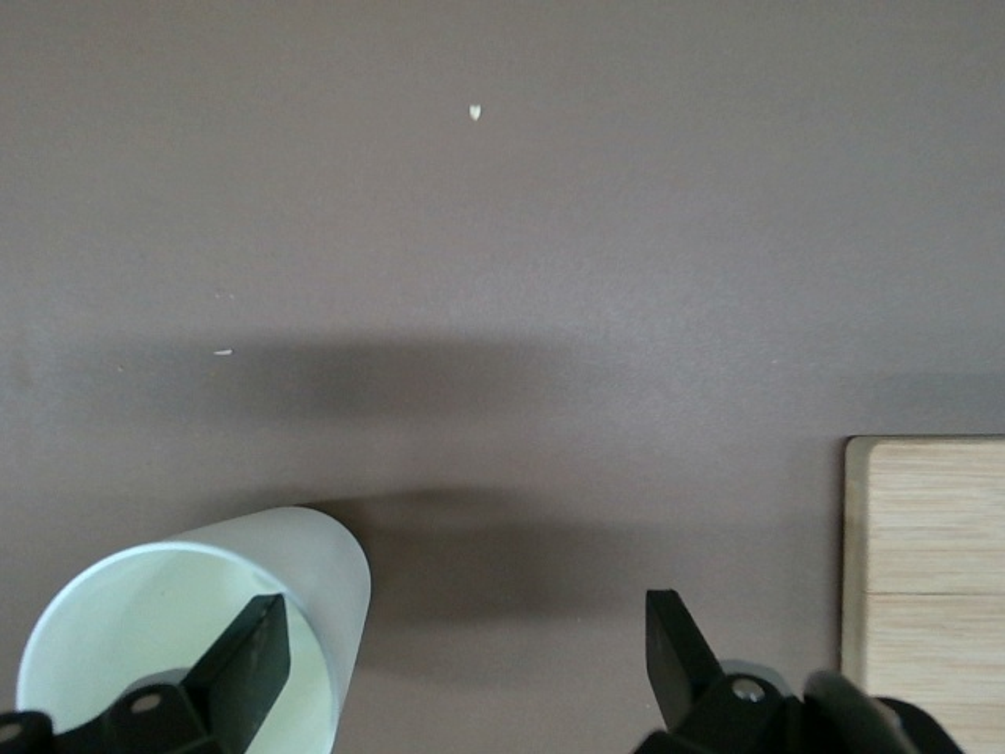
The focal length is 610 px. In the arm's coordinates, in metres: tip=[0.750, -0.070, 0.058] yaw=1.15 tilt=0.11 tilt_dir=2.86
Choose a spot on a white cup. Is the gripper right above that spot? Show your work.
White cup: at (148, 608)
Where the gripper would land: (477, 542)
Gap right in the image ≈ -0.097 m
Gap up in the image ≈ -0.007 m
Image right, in the arm's axes = (cos(yaw), sin(yaw)) = (cos(1.15), sin(1.15)) = (0.408, 0.913)
Image up, in the arm's axes = (-sin(yaw), cos(yaw)) = (-0.913, 0.408)
Move = gap right × image right + gap up × image up = -0.097 × (0.408, 0.913) + (-0.007) × (-0.913, 0.408) = (-0.033, -0.091) m
New position = tip + move = (0.750, -0.070) + (-0.033, -0.091) = (0.717, -0.161) m
Length of the move = √((-0.033)² + (-0.091)²) = 0.097 m
Lined up (within 0.02 m)? 0.097 ≥ 0.02, so no
